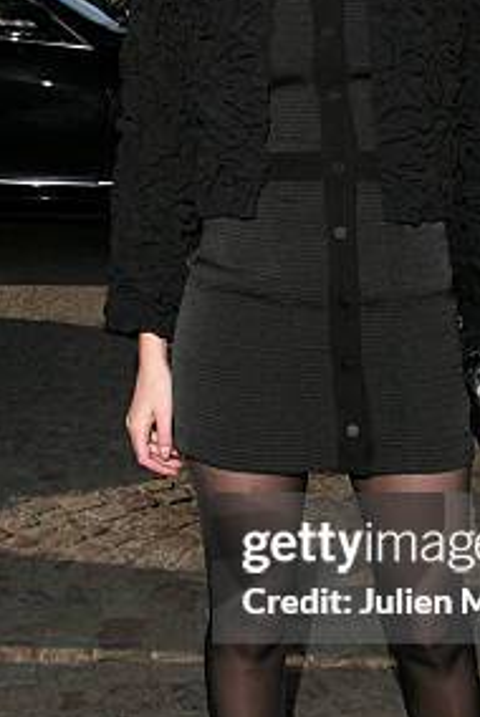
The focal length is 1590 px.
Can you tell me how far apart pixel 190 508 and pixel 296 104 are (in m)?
2.60

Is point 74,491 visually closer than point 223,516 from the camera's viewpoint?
No

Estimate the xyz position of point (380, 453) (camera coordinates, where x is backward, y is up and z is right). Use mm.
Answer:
(-2195, -131, 194)

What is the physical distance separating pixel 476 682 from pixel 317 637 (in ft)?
4.48

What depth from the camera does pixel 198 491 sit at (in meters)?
2.30

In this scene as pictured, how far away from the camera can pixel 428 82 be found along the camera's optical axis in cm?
210

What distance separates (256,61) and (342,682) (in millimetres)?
1768

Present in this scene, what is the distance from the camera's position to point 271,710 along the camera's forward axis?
232 centimetres

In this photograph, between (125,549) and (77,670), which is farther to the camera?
(125,549)

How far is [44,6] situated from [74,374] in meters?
2.49

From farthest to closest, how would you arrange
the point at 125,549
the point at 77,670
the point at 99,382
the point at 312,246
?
the point at 99,382 → the point at 125,549 → the point at 77,670 → the point at 312,246

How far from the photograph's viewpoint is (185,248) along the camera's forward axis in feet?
7.36

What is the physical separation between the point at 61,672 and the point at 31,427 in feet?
6.36

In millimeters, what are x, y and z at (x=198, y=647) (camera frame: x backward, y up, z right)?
(-3640, -656, -93)

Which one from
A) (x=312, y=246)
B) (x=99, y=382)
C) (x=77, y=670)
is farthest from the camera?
(x=99, y=382)

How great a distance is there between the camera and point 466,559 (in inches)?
90.0

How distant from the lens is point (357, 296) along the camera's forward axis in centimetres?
215

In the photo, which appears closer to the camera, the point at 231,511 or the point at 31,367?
the point at 231,511

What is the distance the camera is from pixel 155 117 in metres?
2.18

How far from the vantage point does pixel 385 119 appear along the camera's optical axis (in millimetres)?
2087

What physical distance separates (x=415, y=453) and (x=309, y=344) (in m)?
0.22

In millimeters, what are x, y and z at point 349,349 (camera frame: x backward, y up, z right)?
(-2156, 12, 149)

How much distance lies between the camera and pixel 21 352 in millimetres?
6422
